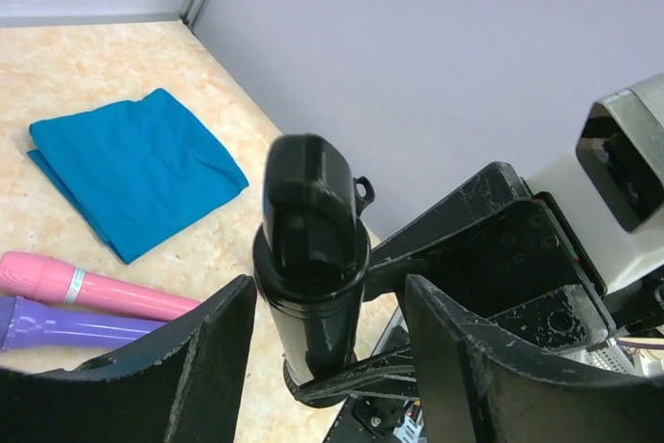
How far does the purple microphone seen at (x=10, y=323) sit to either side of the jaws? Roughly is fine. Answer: 276 mm left
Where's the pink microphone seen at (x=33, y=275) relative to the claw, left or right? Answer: Left
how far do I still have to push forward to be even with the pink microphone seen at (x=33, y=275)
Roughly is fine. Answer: 132 mm
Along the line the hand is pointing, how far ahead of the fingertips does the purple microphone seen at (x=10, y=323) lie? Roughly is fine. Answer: 81 mm
